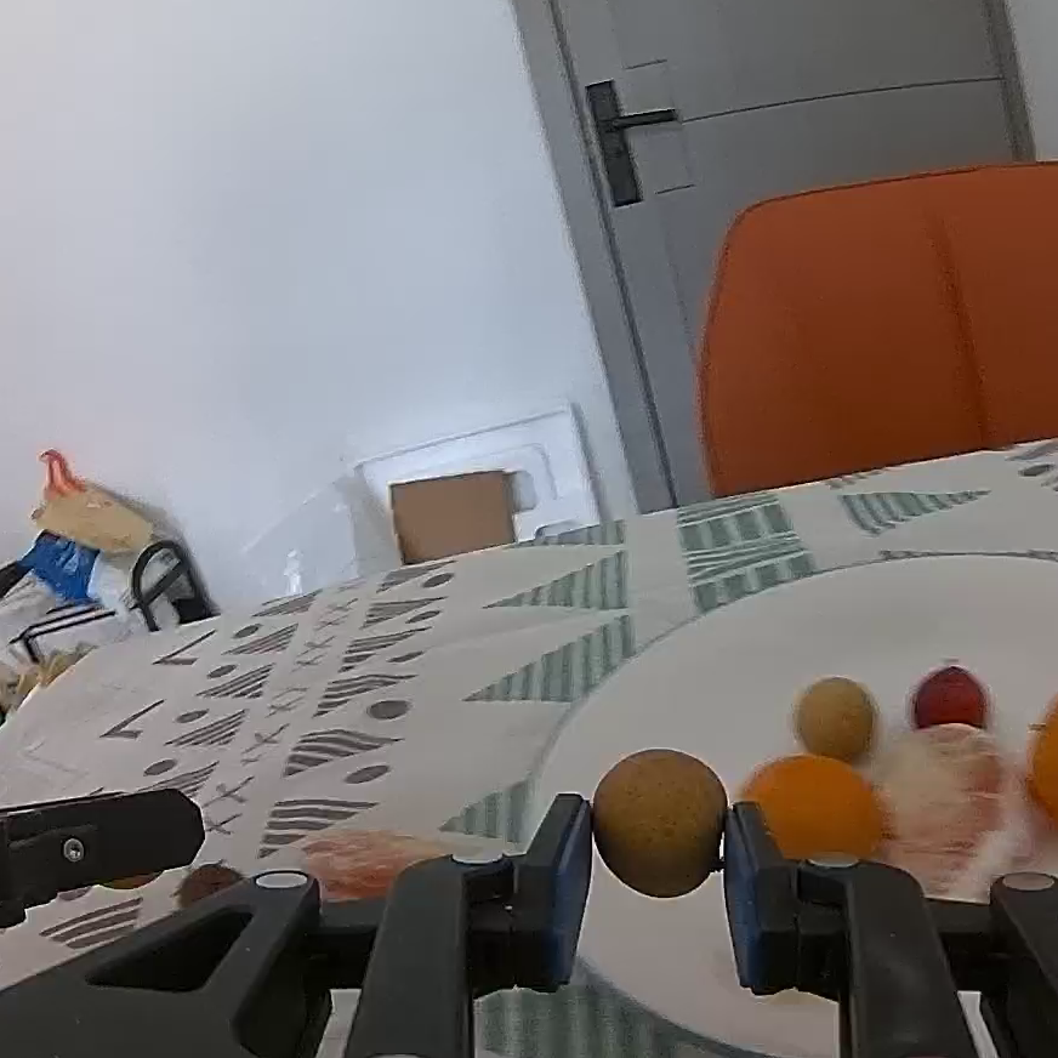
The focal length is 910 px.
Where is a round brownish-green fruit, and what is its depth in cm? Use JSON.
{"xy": [660, 824], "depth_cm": 12.4}
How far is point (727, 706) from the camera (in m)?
0.286
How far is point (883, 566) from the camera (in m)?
0.309
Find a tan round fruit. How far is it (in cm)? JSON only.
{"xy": [835, 716], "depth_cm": 26.2}
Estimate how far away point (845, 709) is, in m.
0.262
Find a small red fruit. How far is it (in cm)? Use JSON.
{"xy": [950, 699], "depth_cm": 25.9}
